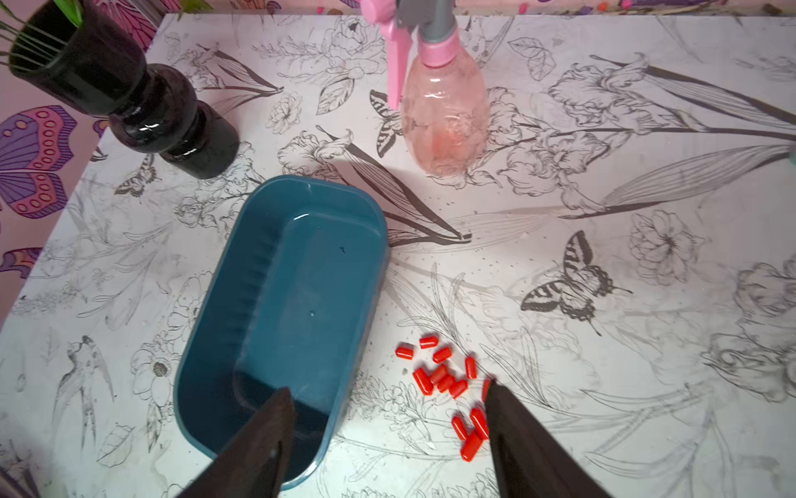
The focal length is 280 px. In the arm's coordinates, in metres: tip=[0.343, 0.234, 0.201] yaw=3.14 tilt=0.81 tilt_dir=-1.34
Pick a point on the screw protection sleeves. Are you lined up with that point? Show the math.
Screw protection sleeves: pixel (446, 382)
Where the gripper would land if lowered vertically: (437, 365)
Gap right in the picture ≈ 0.008 m
Gap up in the picture ≈ -0.014 m
Picture right, in the arm's axes = (cos(yaw), sin(yaw)) = (cos(3.14), sin(3.14)) = (-1.000, 0.002)
Picture up, in the arm's axes = (-sin(yaw), cos(yaw)) = (-0.002, -1.000)
Move = gap right × picture right + gap up × picture up = 0.008 × (-1.000, 0.002) + (-0.014) × (-0.002, -1.000) = (-0.008, 0.014) m
Target = tip + move = (0.343, 0.234) + (-0.008, 0.014) = (0.335, 0.248) m
Length of the move = √((-0.008)² + 0.014²) = 0.016 m
Lined up (within 0.02 m)? 0.016 < 0.02, so yes
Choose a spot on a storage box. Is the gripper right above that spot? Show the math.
Storage box: pixel (302, 279)
Where the gripper would land if lowered vertically: (437, 365)
Gap right in the picture ≈ -0.154 m
Gap up in the picture ≈ 0.083 m
Picture right, in the arm's axes = (cos(yaw), sin(yaw)) = (cos(3.14), sin(3.14)) = (-1.000, 0.002)
Picture up, in the arm's axes = (-sin(yaw), cos(yaw)) = (-0.002, -1.000)
Move = gap right × picture right + gap up × picture up = -0.154 × (-1.000, 0.002) + 0.083 × (-0.002, -1.000) = (0.154, -0.083) m
Target = tip + move = (0.343, 0.234) + (0.154, -0.083) = (0.497, 0.151) m
Length of the move = √(0.154² + (-0.083)²) = 0.175 m
Lined up (within 0.02 m)? 0.175 ≥ 0.02, so no
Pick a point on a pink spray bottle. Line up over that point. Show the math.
Pink spray bottle: pixel (444, 120)
Where the gripper would land if lowered vertically: (437, 365)
Gap right in the picture ≈ 0.021 m
Gap up in the picture ≈ 0.191 m
Picture right, in the arm's axes = (cos(yaw), sin(yaw)) = (cos(3.14), sin(3.14)) = (-1.000, 0.002)
Picture up, in the arm's axes = (-sin(yaw), cos(yaw)) = (-0.002, -1.000)
Move = gap right × picture right + gap up × picture up = 0.021 × (-1.000, 0.002) + 0.191 × (-0.002, -1.000) = (-0.021, -0.191) m
Target = tip + move = (0.343, 0.234) + (-0.021, -0.191) = (0.322, 0.043) m
Length of the move = √((-0.021)² + (-0.191)²) = 0.192 m
Already lined up (within 0.02 m)? 0.192 ≥ 0.02, so no
